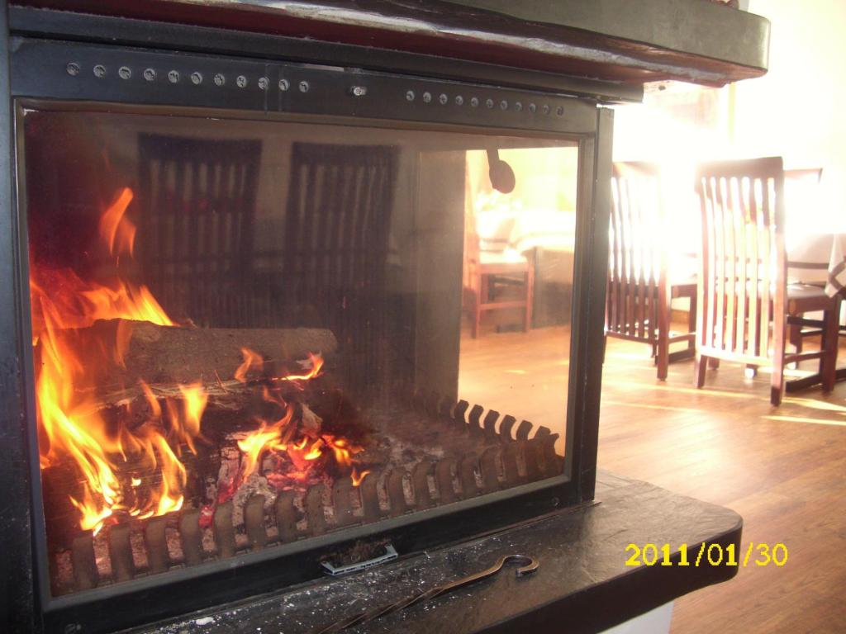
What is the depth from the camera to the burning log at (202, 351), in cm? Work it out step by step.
Edges: (69, 346), (337, 346)
Physical span parallel to the image plane: about 36.0 cm
Span in the image = 337 - 69 = 268 px
Focal length: about 830 px
Distance = focal length * physical span / span in the image = 830 * 36.0 / 268 = 111.5 cm
